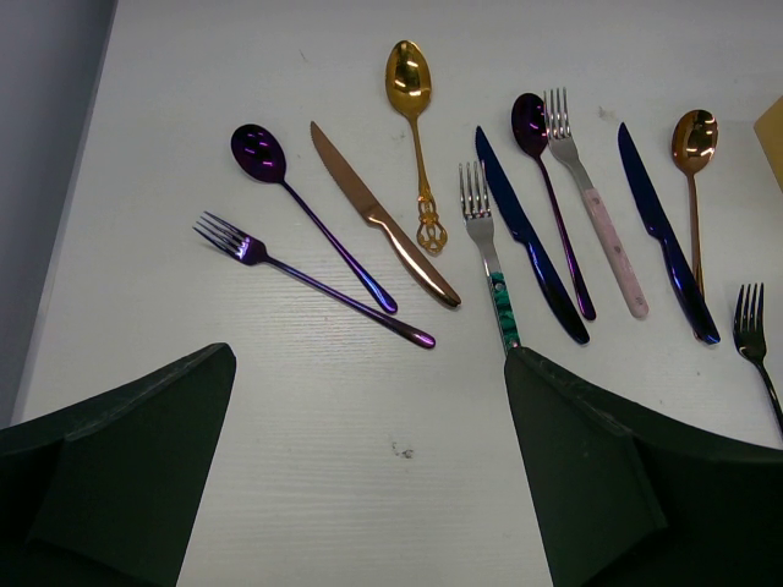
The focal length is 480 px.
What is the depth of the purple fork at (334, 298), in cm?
39.4
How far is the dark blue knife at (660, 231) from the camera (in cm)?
41.9
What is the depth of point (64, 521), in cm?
7.3
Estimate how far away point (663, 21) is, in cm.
47.6
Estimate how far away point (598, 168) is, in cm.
42.3
